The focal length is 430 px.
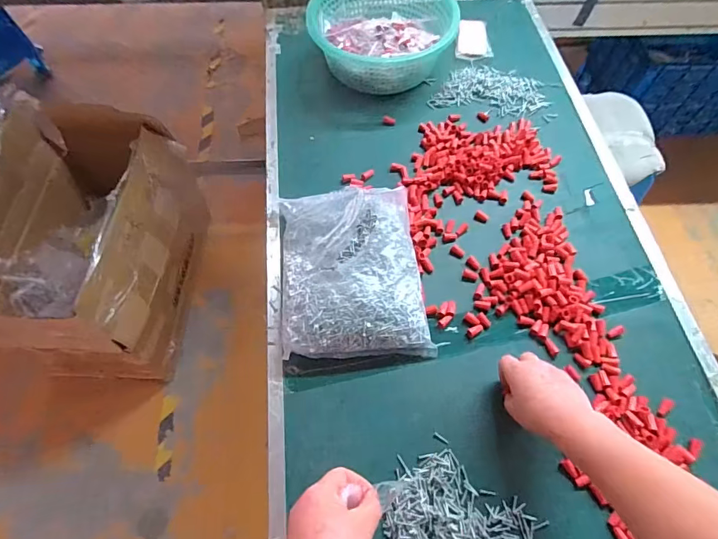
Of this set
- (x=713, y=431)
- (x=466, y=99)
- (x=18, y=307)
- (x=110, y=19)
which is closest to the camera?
(x=713, y=431)

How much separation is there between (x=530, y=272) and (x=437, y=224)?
15.8 centimetres

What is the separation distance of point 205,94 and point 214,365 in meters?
1.410

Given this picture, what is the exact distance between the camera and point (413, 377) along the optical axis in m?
0.578

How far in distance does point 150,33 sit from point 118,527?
2.061m

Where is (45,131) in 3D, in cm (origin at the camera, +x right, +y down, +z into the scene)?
(-91.7, -40.3, 124.6)

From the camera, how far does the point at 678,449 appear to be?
533mm

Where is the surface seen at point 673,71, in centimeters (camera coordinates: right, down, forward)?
(118.0, -74.0, 163.5)

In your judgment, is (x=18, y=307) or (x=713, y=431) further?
(x=18, y=307)

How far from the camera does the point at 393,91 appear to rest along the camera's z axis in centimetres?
80.8

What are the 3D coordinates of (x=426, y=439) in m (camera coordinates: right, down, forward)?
(0.085, 0.215, 0.538)

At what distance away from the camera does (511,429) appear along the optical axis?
0.542m

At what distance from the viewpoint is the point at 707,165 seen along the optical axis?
5.739 feet

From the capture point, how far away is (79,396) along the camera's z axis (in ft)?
4.051

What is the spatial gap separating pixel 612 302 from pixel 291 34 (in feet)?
2.718

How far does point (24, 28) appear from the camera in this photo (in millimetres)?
1914

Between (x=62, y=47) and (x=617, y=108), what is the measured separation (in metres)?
2.270

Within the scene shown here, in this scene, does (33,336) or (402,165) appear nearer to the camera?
(402,165)

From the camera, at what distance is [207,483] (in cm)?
116.1

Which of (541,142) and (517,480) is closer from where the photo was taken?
(517,480)

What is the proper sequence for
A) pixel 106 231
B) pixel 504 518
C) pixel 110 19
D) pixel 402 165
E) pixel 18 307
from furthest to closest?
pixel 110 19, pixel 18 307, pixel 106 231, pixel 402 165, pixel 504 518

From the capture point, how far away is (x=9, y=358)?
1.190 metres

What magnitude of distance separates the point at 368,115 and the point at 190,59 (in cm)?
170.6
